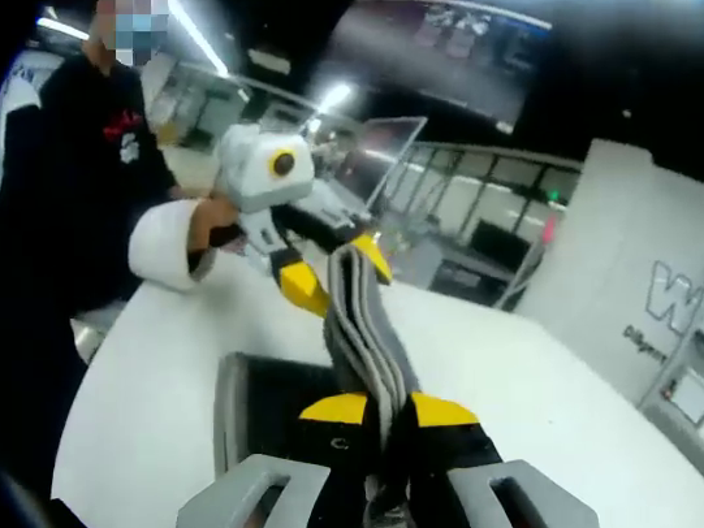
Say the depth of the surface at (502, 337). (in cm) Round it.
61 centimetres

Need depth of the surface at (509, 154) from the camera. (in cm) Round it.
354 centimetres

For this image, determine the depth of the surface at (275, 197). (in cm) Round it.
24 centimetres

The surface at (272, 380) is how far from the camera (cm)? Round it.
23 centimetres

